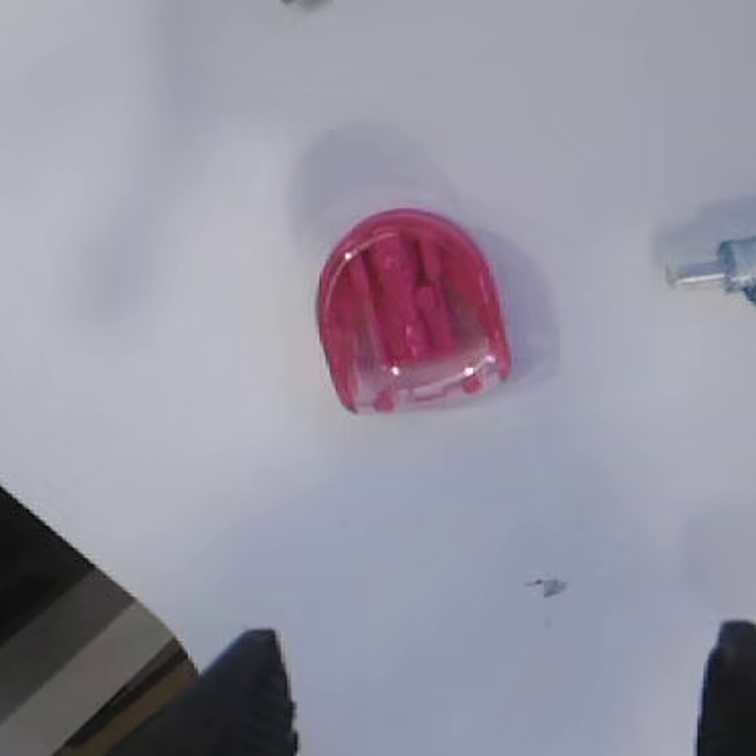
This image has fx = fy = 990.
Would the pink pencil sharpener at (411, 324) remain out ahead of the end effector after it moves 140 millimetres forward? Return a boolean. false
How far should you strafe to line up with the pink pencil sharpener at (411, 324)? 0.5 inches to the left
